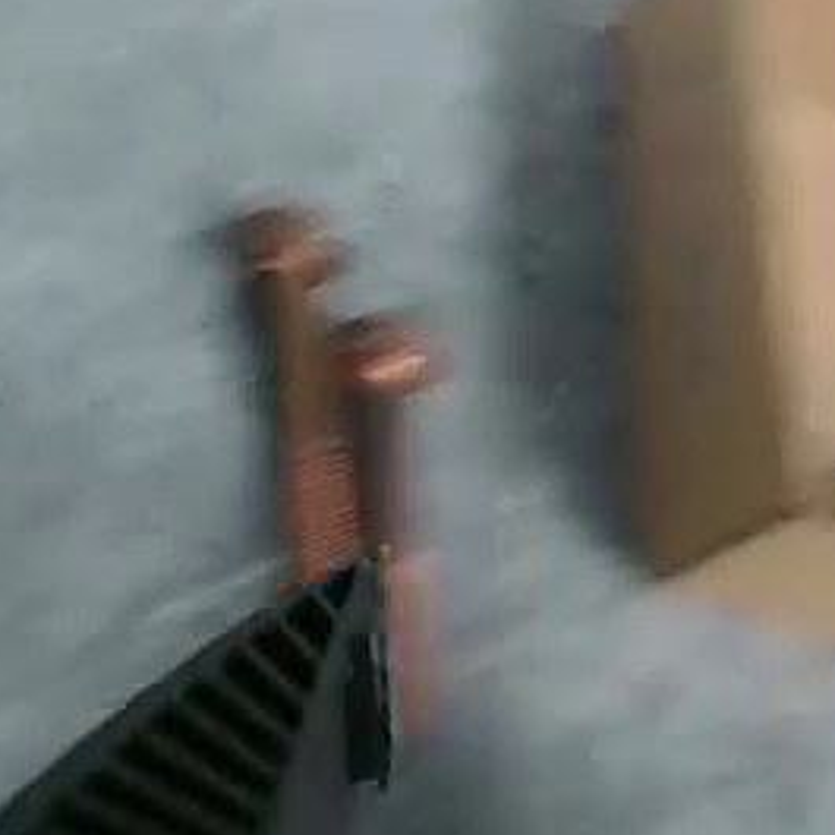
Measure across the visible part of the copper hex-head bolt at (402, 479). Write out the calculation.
Physical span ≈ 7.2 cm
Edges: (380, 315), (433, 708)
Span in the image = √((433 - 380)² + (708 - 315)²) = 397 px
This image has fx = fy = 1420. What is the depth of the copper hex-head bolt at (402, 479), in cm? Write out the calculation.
Distance = focal length × physical span / span in the image = 1420 × 7.2 / 397 = 25.8 cm
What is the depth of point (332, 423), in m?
0.252
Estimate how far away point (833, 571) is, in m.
0.253
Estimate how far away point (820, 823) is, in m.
0.271
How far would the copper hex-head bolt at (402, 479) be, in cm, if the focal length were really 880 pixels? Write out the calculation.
Distance = focal length × physical span / span in the image = 880 × 7.2 / 397 = 16.0 cm
